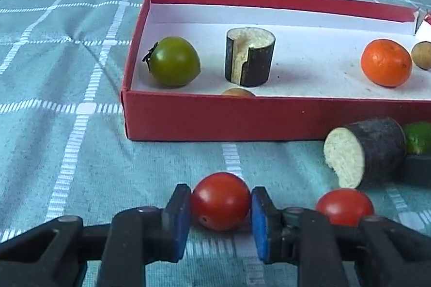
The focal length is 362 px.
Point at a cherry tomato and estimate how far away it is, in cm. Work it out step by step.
Location: (221, 201)
Opposite edges: (221, 172), (221, 232)
Size in pixels = 232 − 172 = 60 px
Physical size ≈ 2.6 cm
Distance = focal length × physical size ÷ size in pixels = 362 × 2.6 ÷ 60 = 15.7 cm
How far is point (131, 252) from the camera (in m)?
0.078
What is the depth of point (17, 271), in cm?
6.1
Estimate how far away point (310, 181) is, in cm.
19.5
